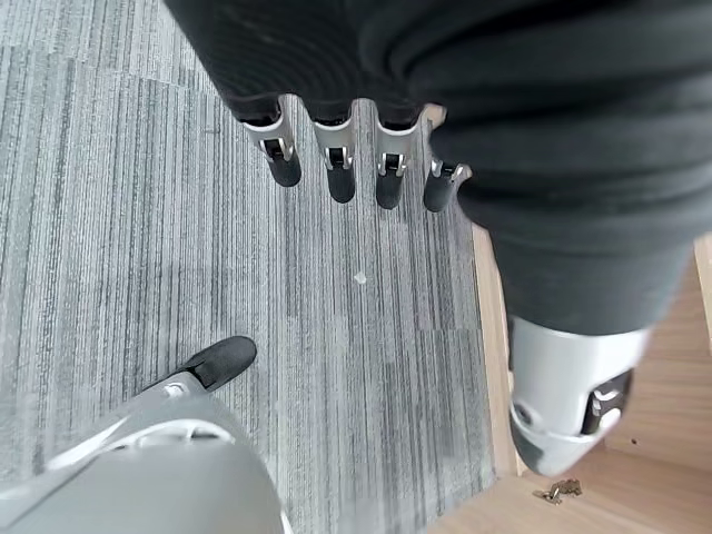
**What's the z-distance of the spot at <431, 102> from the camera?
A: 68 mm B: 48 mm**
A

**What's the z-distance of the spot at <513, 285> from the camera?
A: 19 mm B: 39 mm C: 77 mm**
C

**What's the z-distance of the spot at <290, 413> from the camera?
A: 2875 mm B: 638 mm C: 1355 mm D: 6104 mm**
B

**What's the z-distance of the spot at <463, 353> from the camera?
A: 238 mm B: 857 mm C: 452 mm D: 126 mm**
B

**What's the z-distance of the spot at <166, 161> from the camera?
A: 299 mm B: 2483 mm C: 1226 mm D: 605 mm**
D

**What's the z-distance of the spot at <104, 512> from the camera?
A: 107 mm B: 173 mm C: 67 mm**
B

